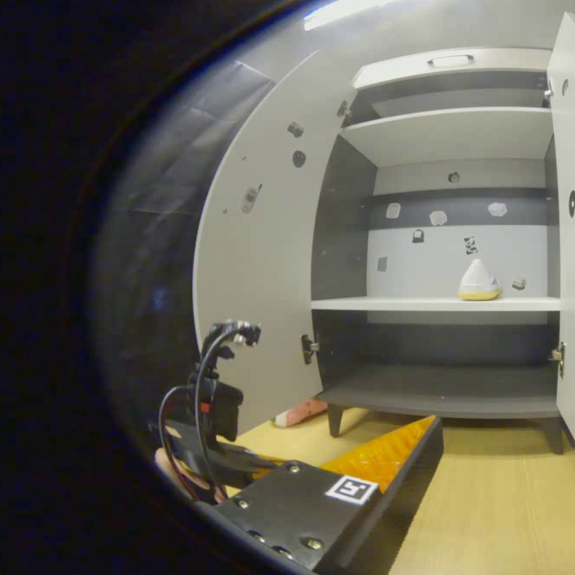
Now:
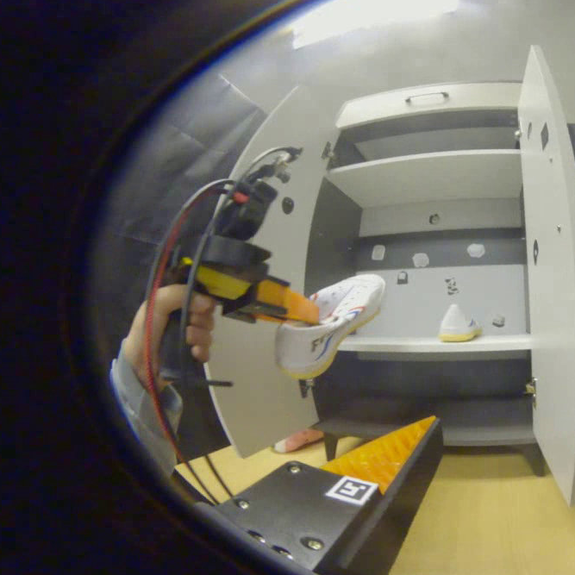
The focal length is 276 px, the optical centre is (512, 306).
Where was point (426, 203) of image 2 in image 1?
[445, 162]
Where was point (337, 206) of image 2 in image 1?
[351, 164]
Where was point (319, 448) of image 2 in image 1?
[322, 421]
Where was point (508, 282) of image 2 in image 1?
[530, 243]
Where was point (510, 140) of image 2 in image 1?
[538, 101]
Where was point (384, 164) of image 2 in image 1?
[404, 119]
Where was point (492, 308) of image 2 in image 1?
[512, 269]
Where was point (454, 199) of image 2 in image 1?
[476, 159]
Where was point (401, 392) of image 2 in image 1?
[412, 359]
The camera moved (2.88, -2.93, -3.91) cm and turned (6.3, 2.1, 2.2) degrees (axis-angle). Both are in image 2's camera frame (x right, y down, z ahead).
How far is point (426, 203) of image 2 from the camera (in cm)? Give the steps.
In image 1: (445, 162)
Lens distortion: too large to triangulate
Depth ≈ 74.8 cm
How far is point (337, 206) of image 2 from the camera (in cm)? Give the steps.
In image 1: (351, 164)
Lens distortion: too large to triangulate
Depth ≈ 57.9 cm
